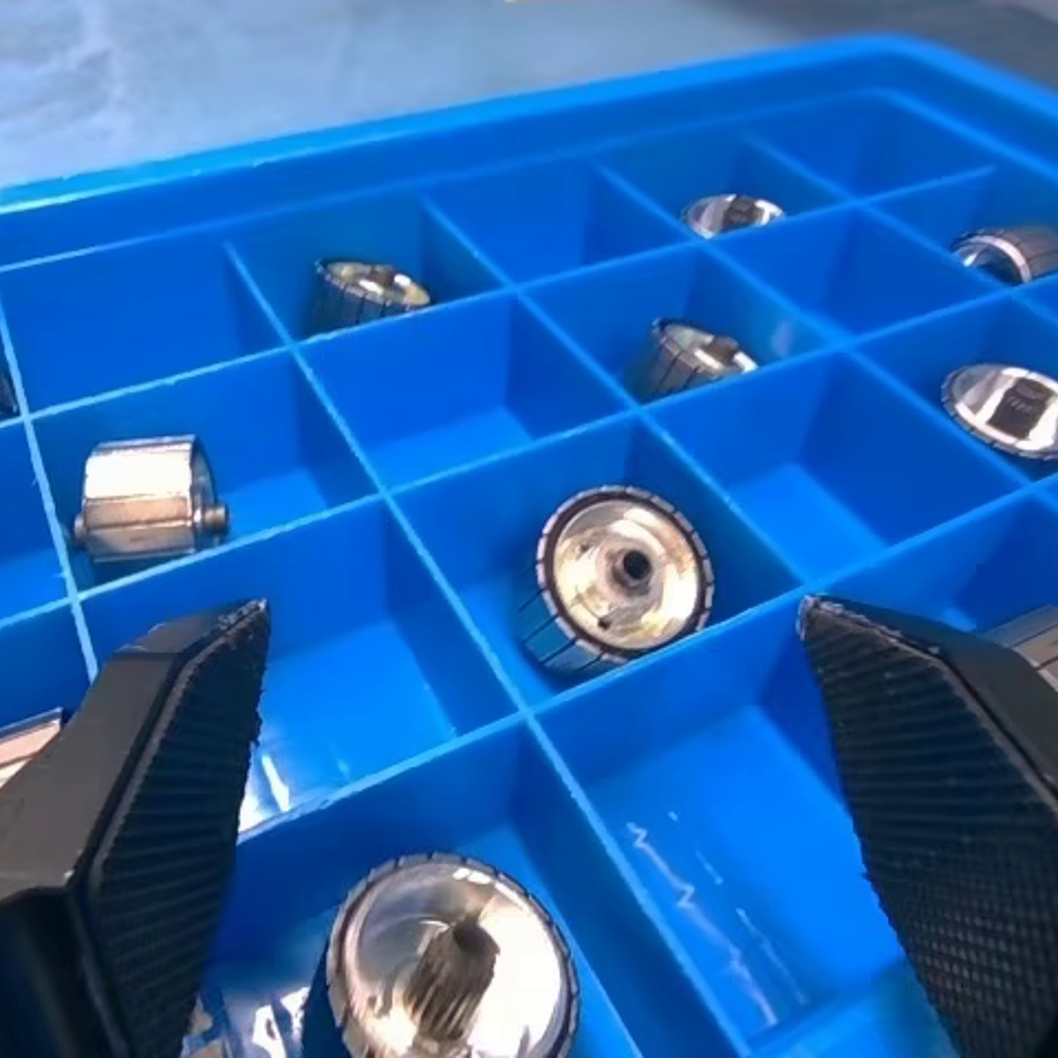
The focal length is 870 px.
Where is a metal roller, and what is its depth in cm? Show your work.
Pixel: (441, 964)
Endpoints: (325, 955), (569, 955)
Size in pixels = 569 - 325 = 244 px
Actual size ~ 3.1 cm
Distance from the camera = focal length * actual size / size in pixels = 870 * 3.1 / 244 = 11.1 cm
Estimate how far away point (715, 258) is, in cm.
20.4
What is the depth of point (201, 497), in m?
0.16
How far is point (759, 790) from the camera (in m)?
0.15
